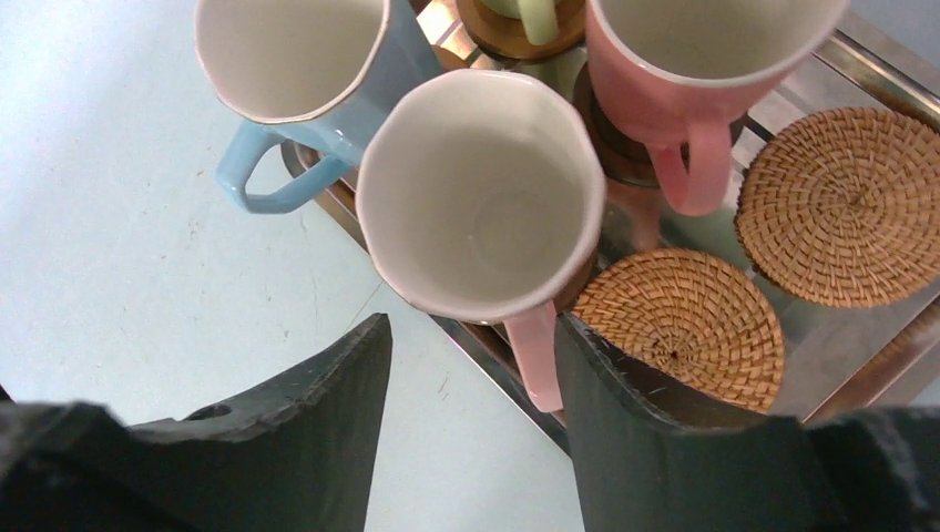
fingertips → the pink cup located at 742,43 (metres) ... 0.155
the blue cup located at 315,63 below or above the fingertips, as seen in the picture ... above
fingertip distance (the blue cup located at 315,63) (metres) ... 0.137
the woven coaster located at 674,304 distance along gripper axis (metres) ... 0.060
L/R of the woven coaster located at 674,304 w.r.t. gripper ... right
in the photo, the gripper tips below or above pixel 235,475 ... above
